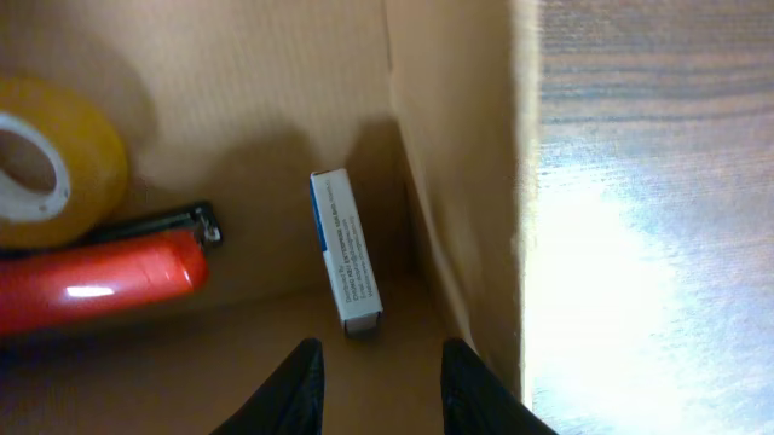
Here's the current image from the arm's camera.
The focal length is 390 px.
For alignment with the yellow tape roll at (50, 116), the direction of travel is left.
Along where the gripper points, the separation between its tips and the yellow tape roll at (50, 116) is 6 centimetres.
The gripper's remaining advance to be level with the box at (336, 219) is 5 centimetres.
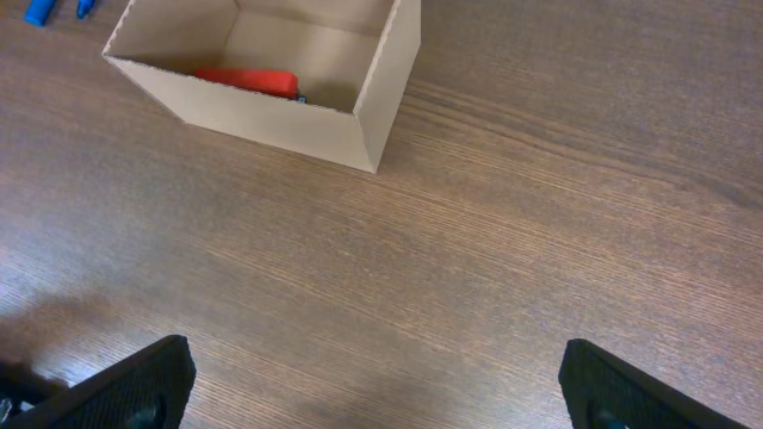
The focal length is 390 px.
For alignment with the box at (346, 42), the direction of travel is left.
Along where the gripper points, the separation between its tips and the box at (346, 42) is 33 centimetres.
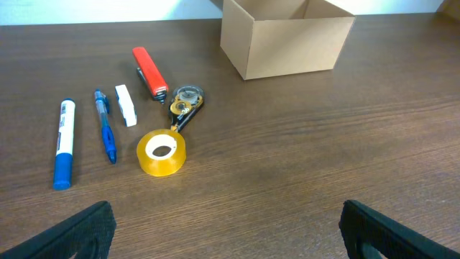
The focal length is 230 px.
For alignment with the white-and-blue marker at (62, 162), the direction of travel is left.
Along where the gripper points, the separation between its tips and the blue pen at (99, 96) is 24 centimetres.
